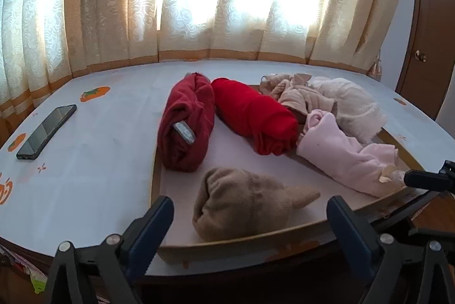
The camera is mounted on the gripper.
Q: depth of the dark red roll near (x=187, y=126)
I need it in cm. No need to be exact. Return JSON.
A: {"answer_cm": 16}
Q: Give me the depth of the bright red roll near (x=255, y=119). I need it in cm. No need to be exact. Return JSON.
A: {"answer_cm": 20}
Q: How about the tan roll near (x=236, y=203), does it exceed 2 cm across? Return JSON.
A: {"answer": true}
